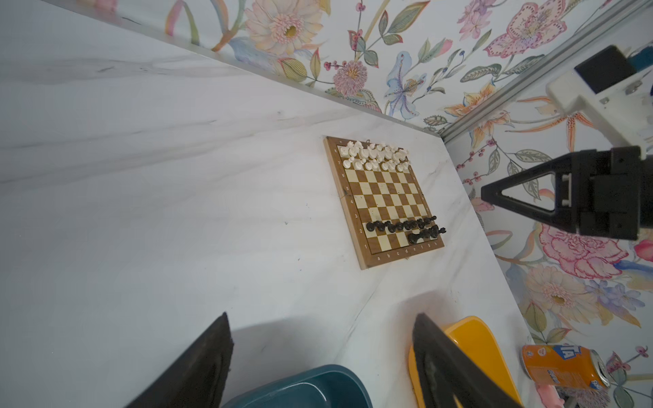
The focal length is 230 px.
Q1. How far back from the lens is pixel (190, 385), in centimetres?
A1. It's about 6.7 cm away.

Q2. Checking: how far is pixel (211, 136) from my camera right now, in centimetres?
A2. I'd say 33.2 cm.

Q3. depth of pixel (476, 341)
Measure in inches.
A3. About 15.4 in from the camera.

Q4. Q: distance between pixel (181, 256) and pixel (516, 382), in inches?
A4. approx 25.7 in

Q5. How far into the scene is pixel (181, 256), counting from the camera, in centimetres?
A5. Estimated at 25.3 cm.

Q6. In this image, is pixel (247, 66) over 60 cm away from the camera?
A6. Nope.

